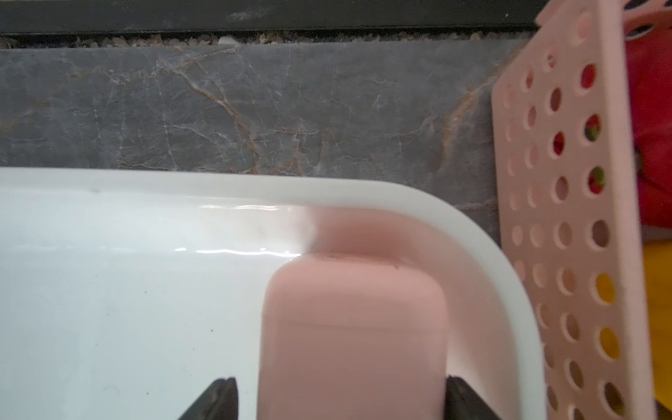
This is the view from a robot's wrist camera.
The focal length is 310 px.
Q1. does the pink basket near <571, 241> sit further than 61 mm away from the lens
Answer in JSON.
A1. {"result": true}

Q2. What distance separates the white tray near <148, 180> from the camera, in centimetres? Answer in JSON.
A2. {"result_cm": 9.5}

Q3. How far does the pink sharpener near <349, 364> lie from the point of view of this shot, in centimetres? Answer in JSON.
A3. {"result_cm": 7.8}

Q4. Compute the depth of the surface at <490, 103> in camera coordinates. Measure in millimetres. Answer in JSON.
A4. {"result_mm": 166}

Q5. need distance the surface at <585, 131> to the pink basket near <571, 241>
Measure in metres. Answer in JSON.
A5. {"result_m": 0.034}

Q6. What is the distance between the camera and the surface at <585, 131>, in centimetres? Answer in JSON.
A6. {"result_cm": 9.8}

